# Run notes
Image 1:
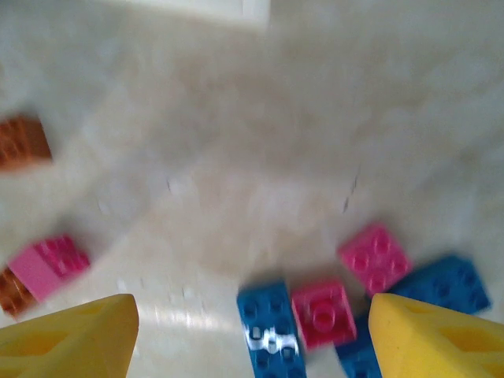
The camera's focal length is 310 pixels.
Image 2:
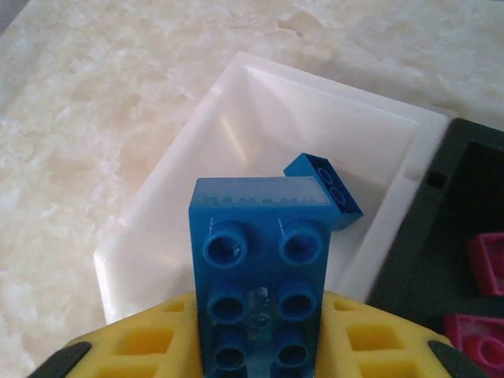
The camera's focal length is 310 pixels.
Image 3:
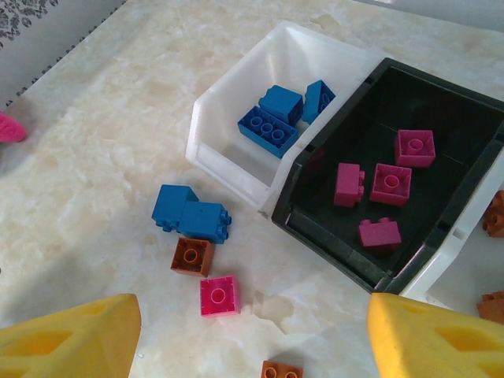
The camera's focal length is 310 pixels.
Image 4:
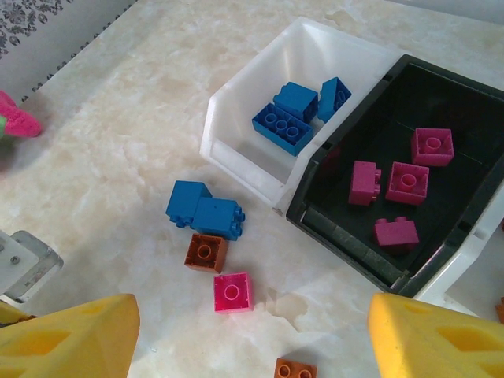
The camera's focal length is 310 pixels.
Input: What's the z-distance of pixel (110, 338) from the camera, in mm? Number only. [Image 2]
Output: 65
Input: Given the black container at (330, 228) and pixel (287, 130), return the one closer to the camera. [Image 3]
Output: black container at (330, 228)
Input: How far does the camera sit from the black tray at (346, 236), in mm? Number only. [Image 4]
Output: 255
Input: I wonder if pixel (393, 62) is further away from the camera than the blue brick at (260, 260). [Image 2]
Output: yep
